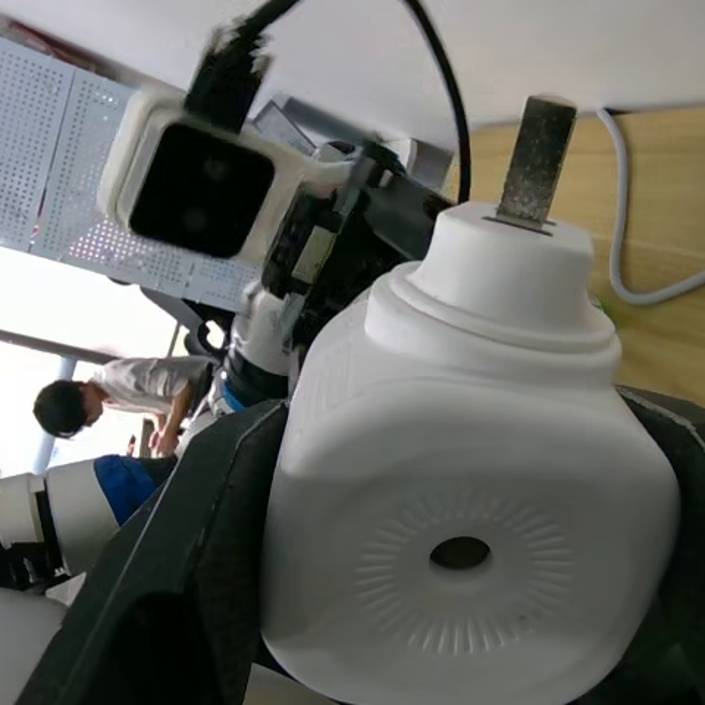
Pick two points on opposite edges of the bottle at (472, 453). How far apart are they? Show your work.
Physical size ≈ 4.9 cm
Endpoints: (281, 453), (661, 453)
Size in pixels = 661 − 281 = 380 px
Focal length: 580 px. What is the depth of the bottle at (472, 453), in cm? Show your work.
Depth = focal length × physical size ÷ size in pixels = 580 × 4.9 ÷ 380 = 7.5 cm
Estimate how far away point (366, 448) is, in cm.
6.9
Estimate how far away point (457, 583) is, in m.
0.082
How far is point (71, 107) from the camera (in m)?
1.166
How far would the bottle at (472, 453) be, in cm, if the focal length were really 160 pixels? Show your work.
Depth = focal length × physical size ÷ size in pixels = 160 × 4.9 ÷ 380 = 2.1 cm
